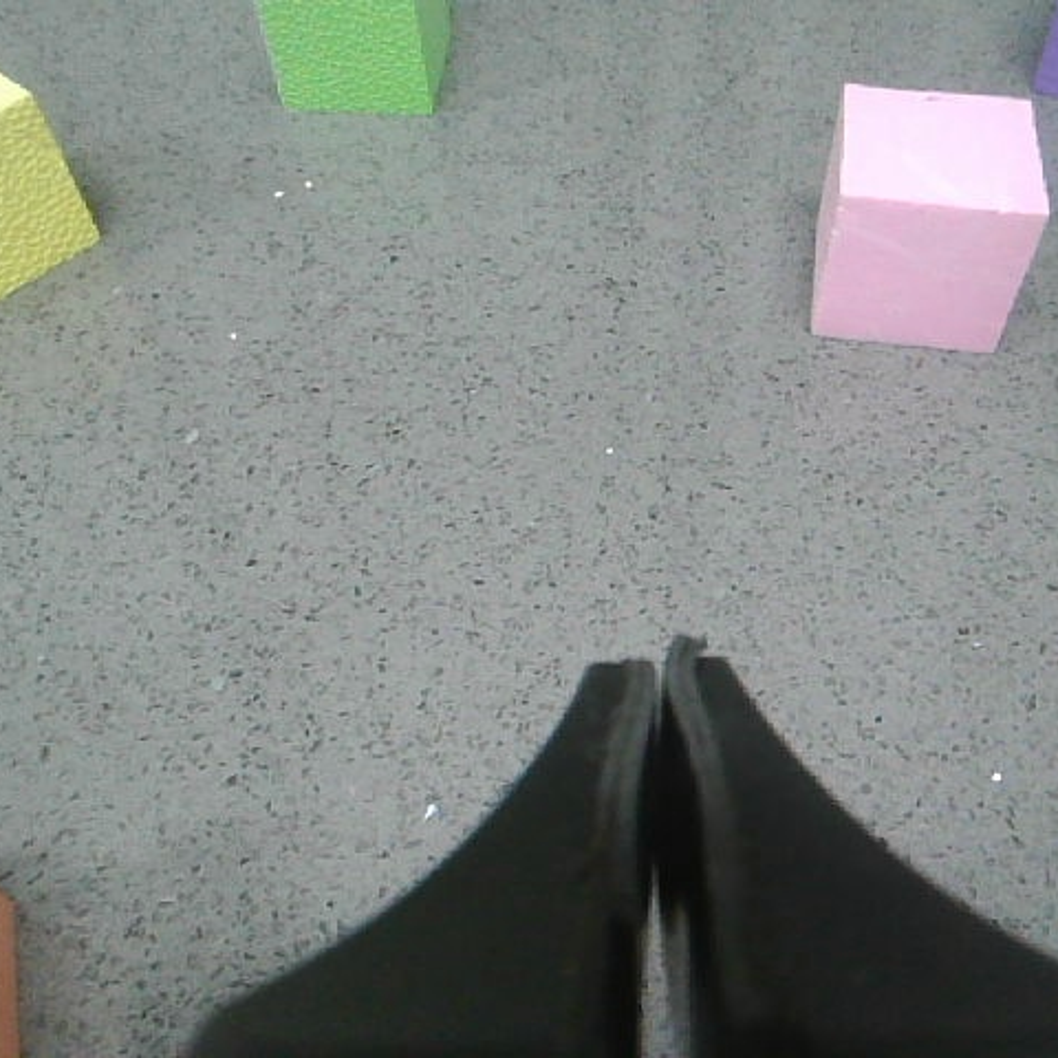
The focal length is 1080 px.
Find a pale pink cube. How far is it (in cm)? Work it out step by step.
Location: (935, 210)
Edge pixels: (921, 344), (944, 94)
Size in pixels = sqrt((944 - 921)^2 + (344 - 94)^2) = 251 px
True size: about 8.1 cm
Distance from the camera = focal length * true size / size in pixels = 1080 * 8.1 / 251 = 34.9 cm
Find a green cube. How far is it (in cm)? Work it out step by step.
Location: (369, 56)
Edge pixels: (272, 57), (446, 57)
Size in pixels = 446 - 272 = 174 px
True size: about 6.8 cm
Distance from the camera = focal length * true size / size in pixels = 1080 * 6.8 / 174 = 42.2 cm
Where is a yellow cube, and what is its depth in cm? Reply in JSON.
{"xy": [20, 219], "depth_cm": 36.2}
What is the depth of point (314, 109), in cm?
44.2
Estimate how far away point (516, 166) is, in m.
0.43
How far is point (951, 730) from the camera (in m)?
0.28
